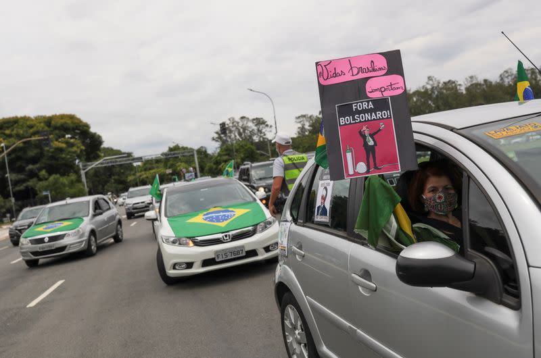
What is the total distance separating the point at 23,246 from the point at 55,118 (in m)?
59.5

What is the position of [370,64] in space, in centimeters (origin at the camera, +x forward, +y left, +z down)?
(248, -49, -56)

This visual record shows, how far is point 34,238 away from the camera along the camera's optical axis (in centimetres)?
1186

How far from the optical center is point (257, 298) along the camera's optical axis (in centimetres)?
623

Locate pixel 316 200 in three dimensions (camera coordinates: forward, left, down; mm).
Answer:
(3396, -308, 142)

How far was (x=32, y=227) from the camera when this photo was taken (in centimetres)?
1247

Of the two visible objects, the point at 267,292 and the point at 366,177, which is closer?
the point at 366,177

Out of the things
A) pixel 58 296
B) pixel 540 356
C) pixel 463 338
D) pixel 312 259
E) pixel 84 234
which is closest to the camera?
pixel 540 356

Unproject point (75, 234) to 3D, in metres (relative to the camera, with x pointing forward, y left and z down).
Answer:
(12.08, 4.61, 1.30)

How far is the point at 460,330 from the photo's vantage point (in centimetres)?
177

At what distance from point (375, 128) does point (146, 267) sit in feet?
26.9

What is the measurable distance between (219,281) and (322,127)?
17.0 ft

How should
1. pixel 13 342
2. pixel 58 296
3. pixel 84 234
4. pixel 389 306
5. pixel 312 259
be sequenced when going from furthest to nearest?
pixel 84 234 > pixel 58 296 > pixel 13 342 > pixel 312 259 > pixel 389 306

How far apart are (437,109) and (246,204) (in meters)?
62.7

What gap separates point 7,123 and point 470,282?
65039 millimetres

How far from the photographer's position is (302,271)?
3.32m

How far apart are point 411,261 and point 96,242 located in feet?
40.9

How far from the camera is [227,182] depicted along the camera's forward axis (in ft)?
30.7

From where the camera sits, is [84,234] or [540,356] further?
[84,234]

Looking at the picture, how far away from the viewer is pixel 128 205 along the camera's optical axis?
26.5 meters

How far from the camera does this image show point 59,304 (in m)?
7.56

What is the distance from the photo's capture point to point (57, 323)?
636 centimetres
